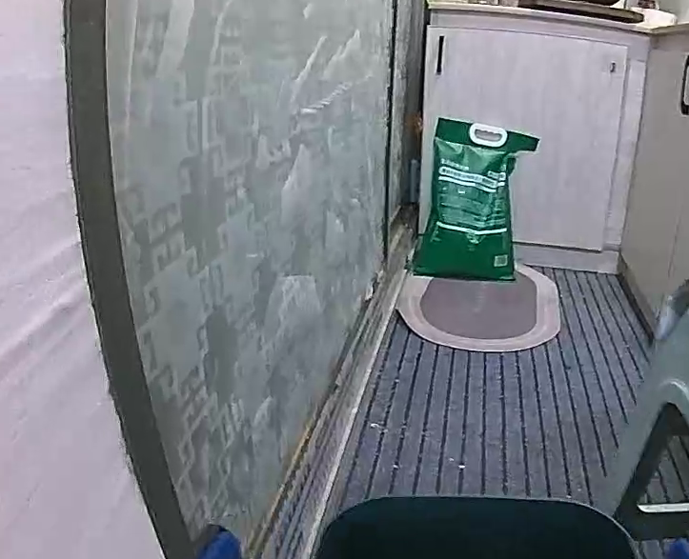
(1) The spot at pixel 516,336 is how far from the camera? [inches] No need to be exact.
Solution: 49 inches
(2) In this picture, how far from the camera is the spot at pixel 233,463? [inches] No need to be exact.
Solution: 19 inches
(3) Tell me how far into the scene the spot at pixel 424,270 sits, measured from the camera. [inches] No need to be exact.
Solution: 61 inches
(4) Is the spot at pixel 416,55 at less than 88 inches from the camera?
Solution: yes
